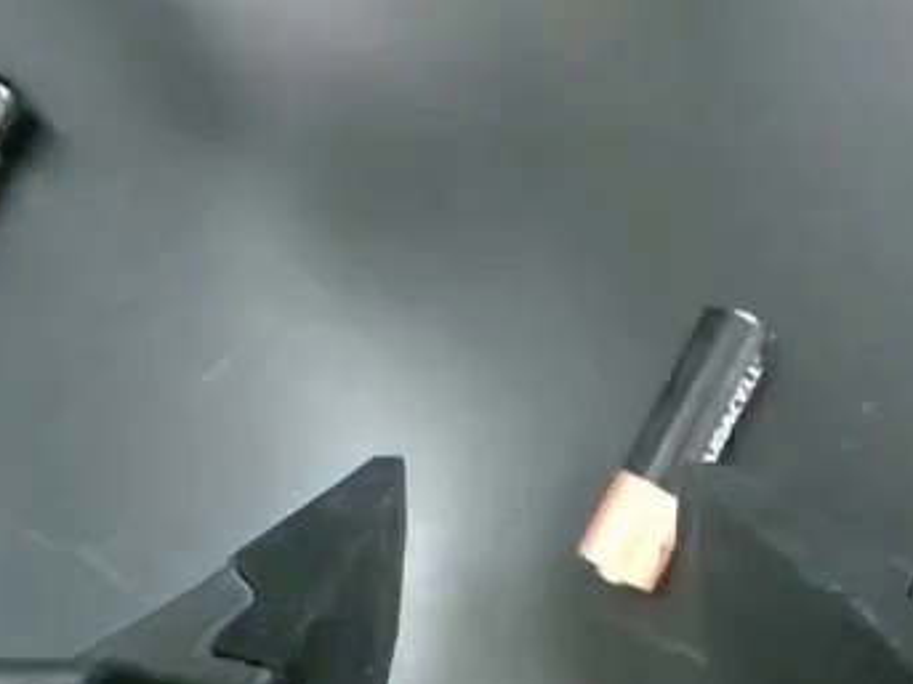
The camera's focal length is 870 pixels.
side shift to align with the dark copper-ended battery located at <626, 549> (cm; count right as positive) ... +1.7
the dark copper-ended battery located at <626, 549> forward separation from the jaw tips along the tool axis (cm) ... 2.7
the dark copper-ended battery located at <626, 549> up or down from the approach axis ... down
